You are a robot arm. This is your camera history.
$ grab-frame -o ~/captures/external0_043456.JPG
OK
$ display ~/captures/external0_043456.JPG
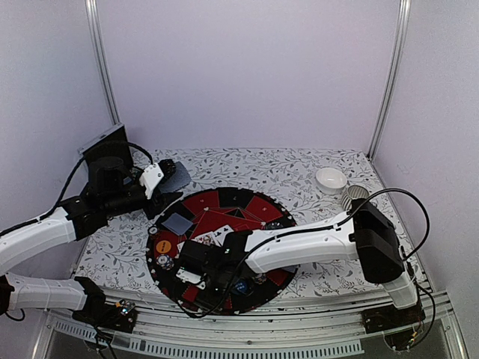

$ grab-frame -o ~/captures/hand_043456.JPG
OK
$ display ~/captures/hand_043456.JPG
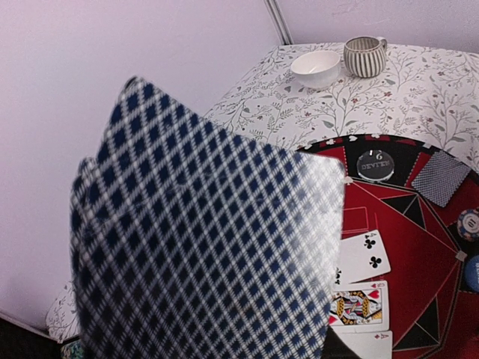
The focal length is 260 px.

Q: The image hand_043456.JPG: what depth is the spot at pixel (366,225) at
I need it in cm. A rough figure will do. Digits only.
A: 31
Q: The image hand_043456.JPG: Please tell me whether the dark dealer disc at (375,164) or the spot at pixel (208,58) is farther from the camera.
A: spot at pixel (208,58)
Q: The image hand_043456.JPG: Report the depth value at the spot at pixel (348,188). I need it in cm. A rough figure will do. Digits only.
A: 36
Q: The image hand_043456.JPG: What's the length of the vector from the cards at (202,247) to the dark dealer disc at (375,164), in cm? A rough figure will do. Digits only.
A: 38
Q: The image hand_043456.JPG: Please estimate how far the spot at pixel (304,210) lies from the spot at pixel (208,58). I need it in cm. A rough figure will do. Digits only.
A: 69
